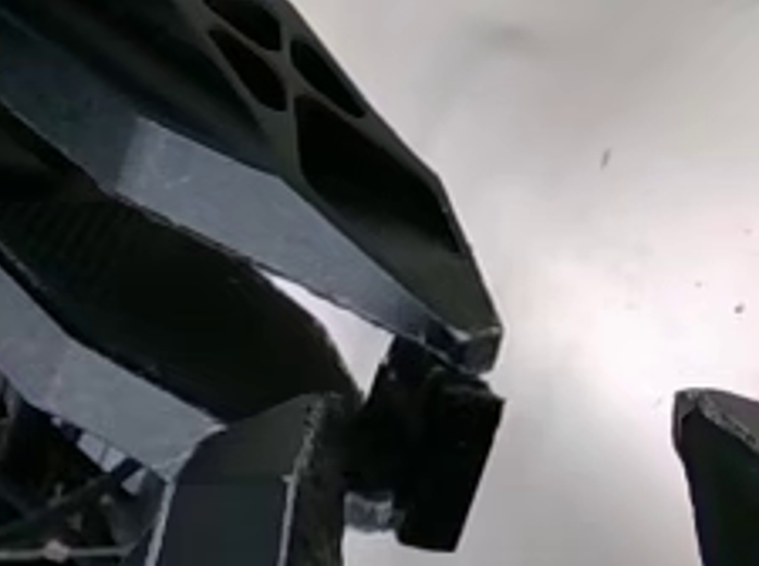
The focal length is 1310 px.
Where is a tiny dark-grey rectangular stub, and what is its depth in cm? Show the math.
Location: (443, 466)
Edge pixels: (388, 529), (448, 364)
Size in pixels = sqrt((448 - 388)^2 + (529 - 364)^2) = 176 px
Physical size: about 1.5 cm
Depth = focal length * physical size / size in pixels = 1310 * 1.5 / 176 = 11.2 cm
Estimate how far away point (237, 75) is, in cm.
11.5
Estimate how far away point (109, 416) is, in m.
0.123
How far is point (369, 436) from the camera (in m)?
0.107
